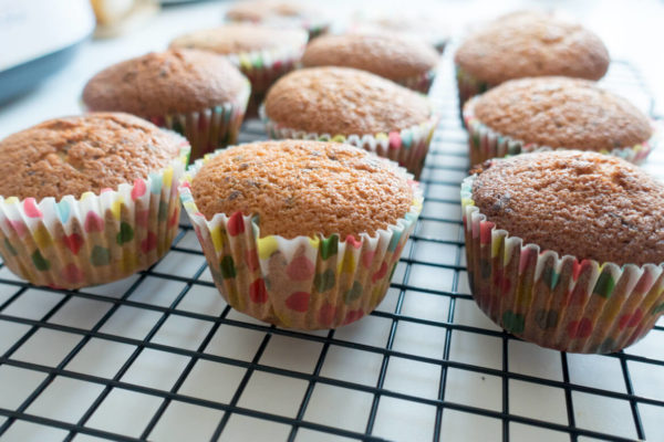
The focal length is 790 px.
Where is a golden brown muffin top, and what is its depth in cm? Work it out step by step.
Pixel: (302, 189)
Endpoints: (194, 180), (411, 196)
Apparent span = √((411 - 194)² + (196 - 180)²) = 218 px
Real span ≈ 6.7 cm
Depth = focal length · real span / apparent span = 790 · 6.7 / 218 = 24.3 cm
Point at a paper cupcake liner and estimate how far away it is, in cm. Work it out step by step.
Pixel: (299, 265)
Endpoints: (204, 252), (390, 276)
Apparent span = √((390 - 204)² + (276 - 252)²) = 188 px
Real span ≈ 5.7 cm
Depth = focal length · real span / apparent span = 790 · 5.7 / 188 = 24.0 cm
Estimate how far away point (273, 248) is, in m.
0.230
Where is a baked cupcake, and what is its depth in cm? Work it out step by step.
Pixel: (301, 229)
Endpoints: (186, 209), (405, 242)
Apparent span = √((405 - 186)² + (242 - 209)²) = 221 px
Real span ≈ 6.8 cm
Depth = focal length · real span / apparent span = 790 · 6.8 / 221 = 24.3 cm
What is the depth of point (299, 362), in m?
0.245
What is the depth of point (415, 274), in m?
0.287
